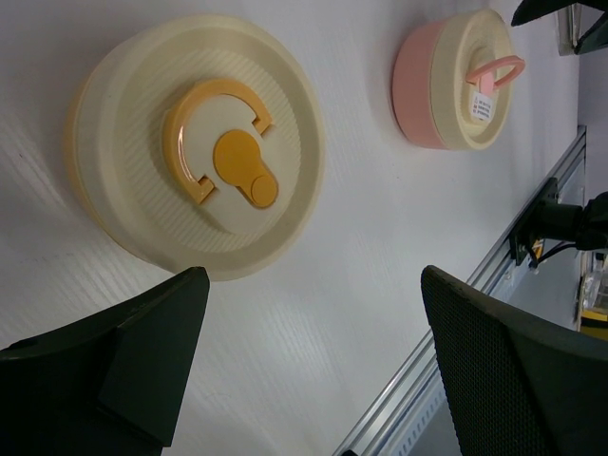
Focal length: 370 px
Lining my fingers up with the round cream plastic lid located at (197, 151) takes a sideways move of 5 centimetres left.
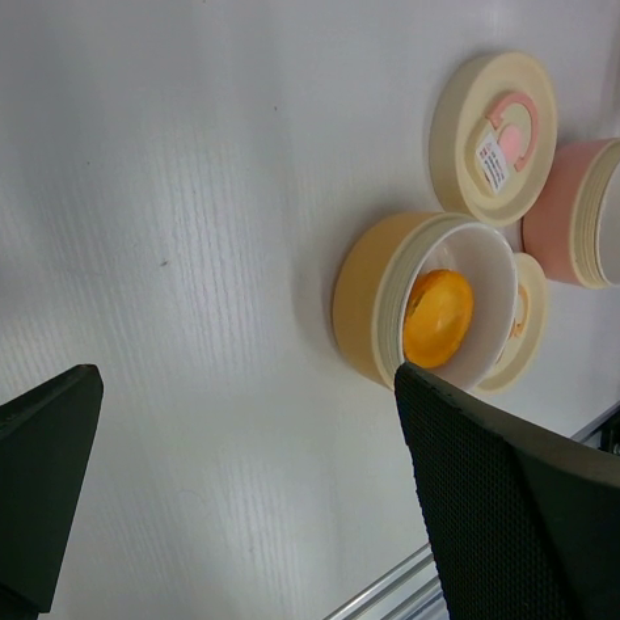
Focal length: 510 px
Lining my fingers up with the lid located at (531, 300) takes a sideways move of 23 centimetres right.
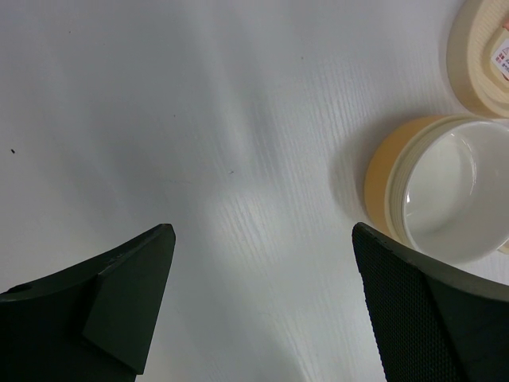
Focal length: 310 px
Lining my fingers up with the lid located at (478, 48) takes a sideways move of 17 centimetres right.
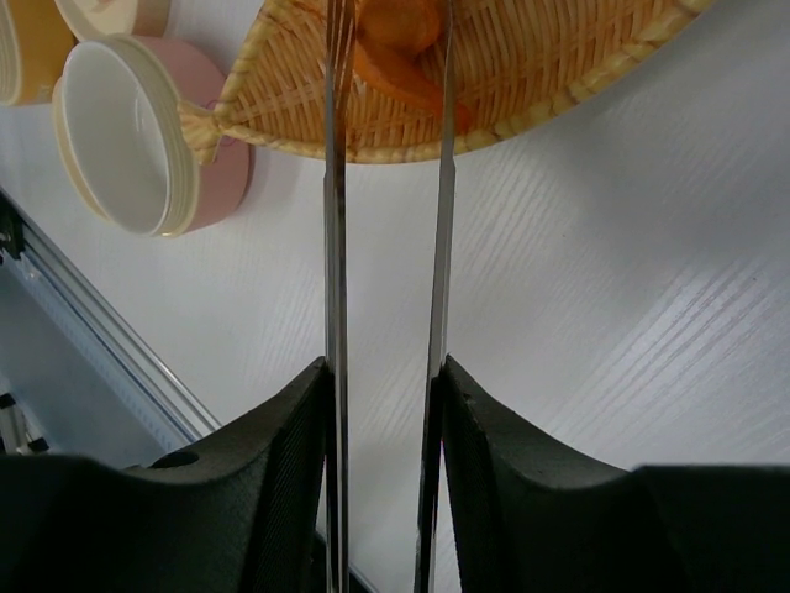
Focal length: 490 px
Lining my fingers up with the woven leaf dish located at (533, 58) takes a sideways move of 5 centimetres right.
